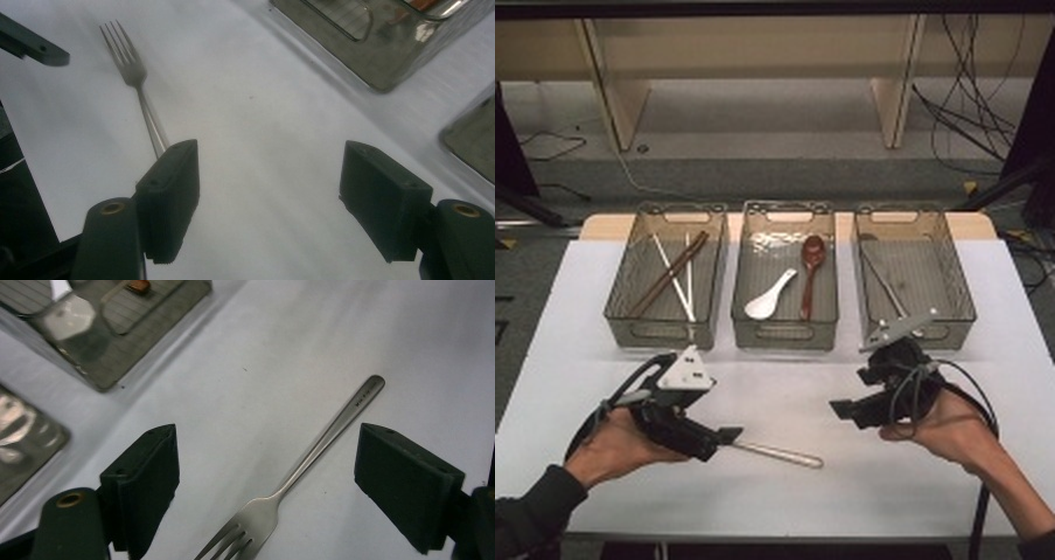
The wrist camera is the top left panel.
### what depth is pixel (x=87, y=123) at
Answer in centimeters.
Approximately 22.7 cm.

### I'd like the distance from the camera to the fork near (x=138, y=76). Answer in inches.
Approximately 9.4 in.

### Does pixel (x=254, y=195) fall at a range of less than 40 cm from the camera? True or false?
True.

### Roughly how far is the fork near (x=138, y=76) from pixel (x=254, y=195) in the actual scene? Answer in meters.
Approximately 0.157 m.

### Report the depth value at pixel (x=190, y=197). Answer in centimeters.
Approximately 8.8 cm.

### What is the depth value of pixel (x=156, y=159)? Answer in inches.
Approximately 8.1 in.

